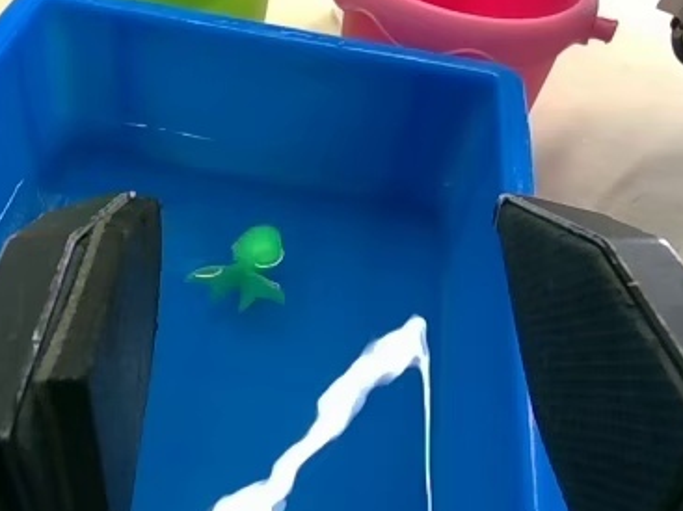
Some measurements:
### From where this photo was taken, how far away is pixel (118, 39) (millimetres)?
approximately 273 mm

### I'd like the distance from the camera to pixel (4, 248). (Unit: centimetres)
approximately 6.7 cm

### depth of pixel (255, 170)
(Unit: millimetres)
approximately 295 mm

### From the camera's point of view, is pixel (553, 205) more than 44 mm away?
yes

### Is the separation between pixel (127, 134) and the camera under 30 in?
yes

